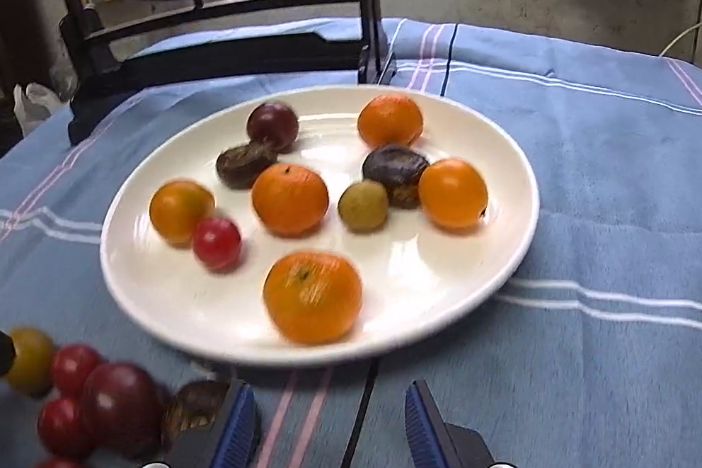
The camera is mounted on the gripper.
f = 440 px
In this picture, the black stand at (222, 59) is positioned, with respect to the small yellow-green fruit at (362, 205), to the left.
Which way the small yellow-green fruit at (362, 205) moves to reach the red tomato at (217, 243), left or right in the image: left.
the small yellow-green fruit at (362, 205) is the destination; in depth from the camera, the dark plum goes farther
